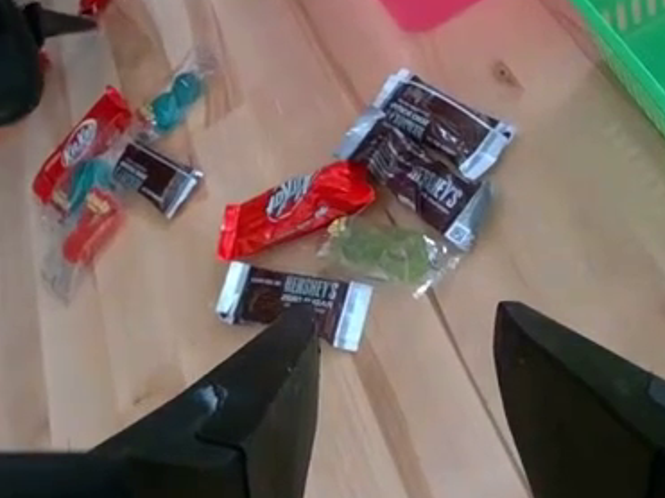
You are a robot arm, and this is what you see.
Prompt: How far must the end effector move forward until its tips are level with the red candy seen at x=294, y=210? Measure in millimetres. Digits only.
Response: 177

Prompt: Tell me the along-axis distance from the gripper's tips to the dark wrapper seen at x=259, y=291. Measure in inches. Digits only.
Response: 6.5

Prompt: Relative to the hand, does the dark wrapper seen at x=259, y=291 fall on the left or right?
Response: left

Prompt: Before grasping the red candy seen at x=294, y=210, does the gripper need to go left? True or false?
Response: true

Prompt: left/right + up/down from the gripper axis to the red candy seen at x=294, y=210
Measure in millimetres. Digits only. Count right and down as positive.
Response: [-46, 34]

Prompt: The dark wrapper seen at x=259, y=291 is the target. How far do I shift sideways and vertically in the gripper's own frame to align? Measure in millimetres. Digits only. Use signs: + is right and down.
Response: [-65, 73]

